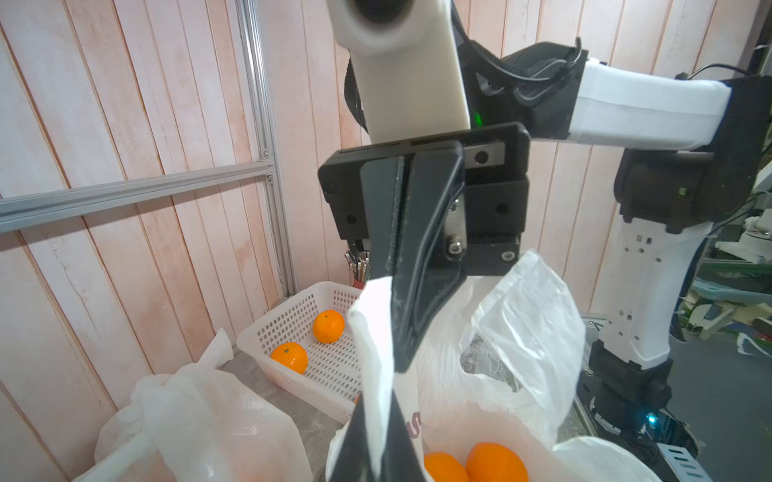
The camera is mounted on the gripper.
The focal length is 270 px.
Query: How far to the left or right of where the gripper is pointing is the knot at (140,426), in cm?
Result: left by 24.3 centimeters
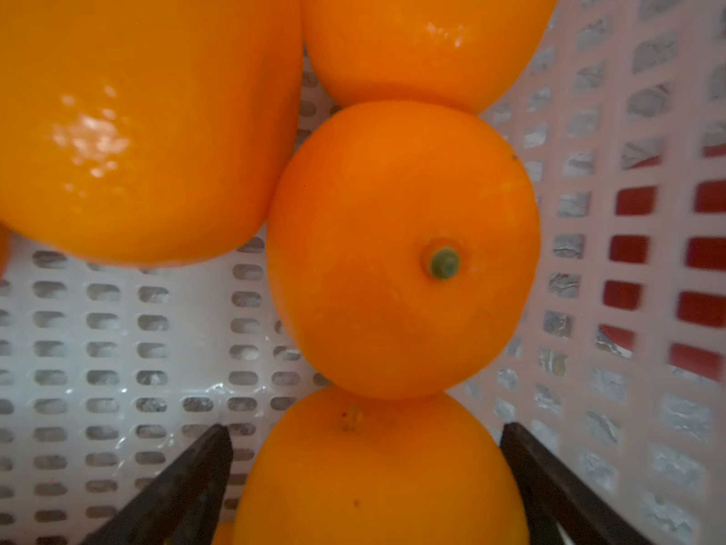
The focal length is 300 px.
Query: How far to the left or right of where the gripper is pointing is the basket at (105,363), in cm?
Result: left by 9.4 centimeters
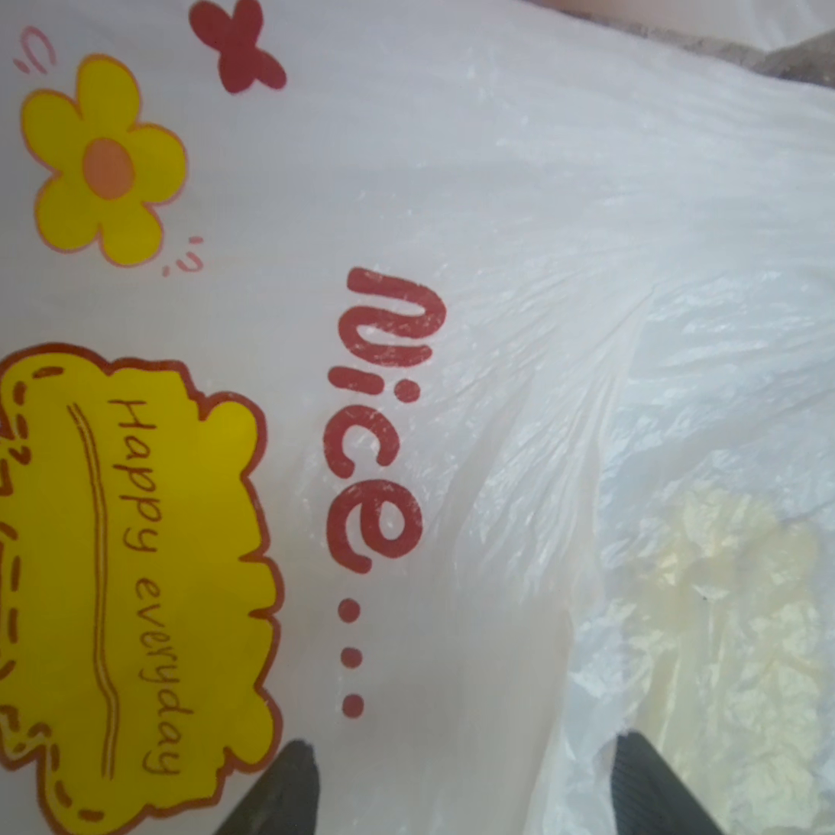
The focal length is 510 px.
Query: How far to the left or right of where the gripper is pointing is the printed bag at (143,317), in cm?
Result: left by 8.5 centimeters
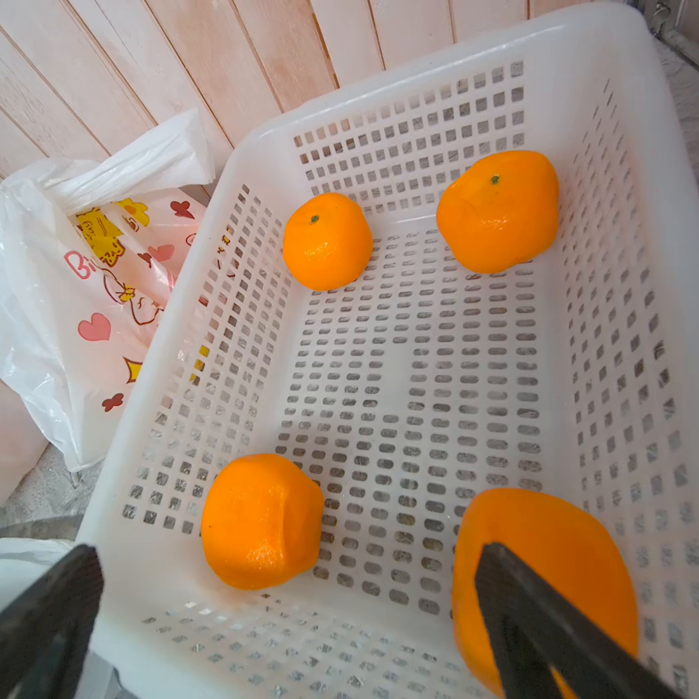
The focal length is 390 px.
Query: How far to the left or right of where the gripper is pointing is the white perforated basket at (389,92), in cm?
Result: right by 6.9 centimeters
